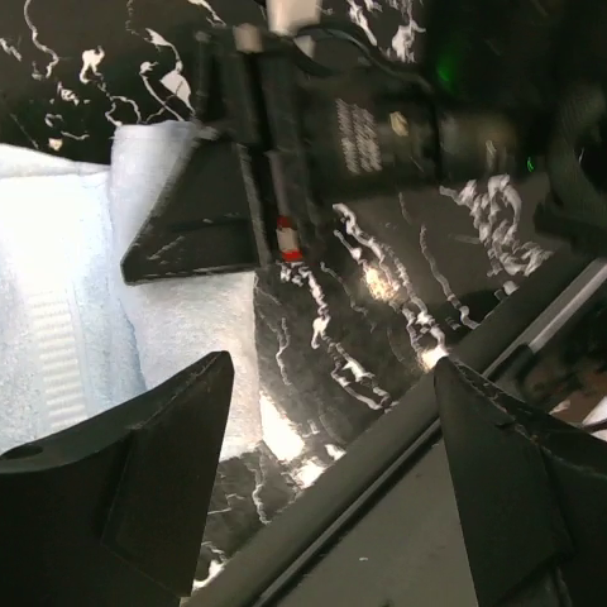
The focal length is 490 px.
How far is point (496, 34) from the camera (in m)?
0.154
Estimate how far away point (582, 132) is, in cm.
18.2
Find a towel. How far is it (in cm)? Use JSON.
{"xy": [183, 319], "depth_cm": 26.3}
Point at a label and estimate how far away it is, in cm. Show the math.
Position in the image: (355, 120)
Edge pixels: (353, 104), (365, 172)
Span in the image = √((365 - 353)² + (172 - 104)²) = 69 px
Actual span ≈ 2.8 cm
Depth = focal length · actual span / span in the image = 490 · 2.8 / 69 = 19.9 cm
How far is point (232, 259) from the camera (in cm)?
22.7
